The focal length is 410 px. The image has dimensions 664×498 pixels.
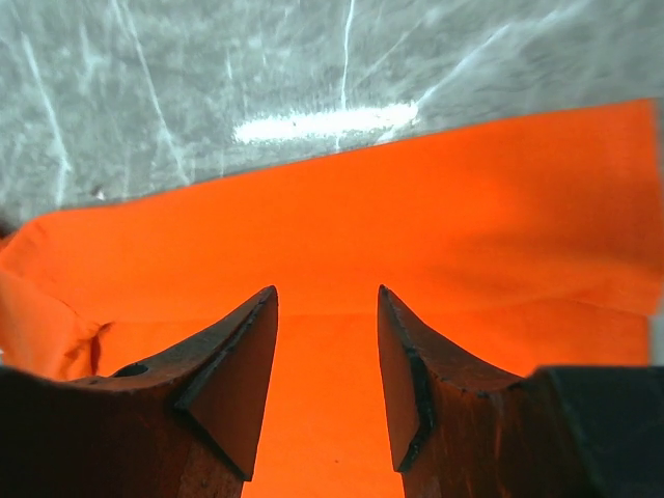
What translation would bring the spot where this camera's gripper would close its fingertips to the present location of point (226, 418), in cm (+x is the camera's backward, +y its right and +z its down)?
(6.4, -1.9, 1.8)

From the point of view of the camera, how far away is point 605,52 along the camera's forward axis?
17.0 centimetres

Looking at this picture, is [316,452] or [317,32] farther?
[316,452]

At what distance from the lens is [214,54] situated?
0.243 metres

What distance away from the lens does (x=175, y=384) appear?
64 mm

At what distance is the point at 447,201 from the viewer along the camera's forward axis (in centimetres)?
21.0

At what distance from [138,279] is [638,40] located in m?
0.335

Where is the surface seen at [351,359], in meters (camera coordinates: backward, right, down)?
(-0.265, 0.007, 0.073)

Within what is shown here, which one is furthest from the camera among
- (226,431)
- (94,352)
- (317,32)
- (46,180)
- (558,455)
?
(94,352)

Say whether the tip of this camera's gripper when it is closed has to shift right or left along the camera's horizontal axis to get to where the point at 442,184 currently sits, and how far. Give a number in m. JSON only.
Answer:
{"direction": "right", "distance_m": 0.057}

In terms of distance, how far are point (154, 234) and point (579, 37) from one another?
281 mm

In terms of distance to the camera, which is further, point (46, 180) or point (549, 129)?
point (46, 180)

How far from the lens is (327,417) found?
28.9 cm

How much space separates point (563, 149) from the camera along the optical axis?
0.185m

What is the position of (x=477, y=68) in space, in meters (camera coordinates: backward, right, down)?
(-0.191, 0.065, -0.084)

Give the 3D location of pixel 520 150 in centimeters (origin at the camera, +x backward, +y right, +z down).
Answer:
(-19.2, 8.5, -4.5)

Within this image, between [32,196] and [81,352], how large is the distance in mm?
144

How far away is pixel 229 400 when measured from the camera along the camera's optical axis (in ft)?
0.289

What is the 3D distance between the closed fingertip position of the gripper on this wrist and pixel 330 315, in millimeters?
115

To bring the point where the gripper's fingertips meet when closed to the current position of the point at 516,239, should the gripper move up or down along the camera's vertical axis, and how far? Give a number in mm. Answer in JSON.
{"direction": "up", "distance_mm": 22}

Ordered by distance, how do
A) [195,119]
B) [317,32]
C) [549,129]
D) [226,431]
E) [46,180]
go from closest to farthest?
[226,431] → [549,129] → [317,32] → [195,119] → [46,180]

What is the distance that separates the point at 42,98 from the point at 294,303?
0.255m

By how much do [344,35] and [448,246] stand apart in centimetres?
12.2

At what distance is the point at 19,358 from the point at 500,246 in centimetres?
45.1

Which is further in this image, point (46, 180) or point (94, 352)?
point (94, 352)

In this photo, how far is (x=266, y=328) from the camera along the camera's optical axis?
127mm

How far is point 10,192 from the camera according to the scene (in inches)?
14.26
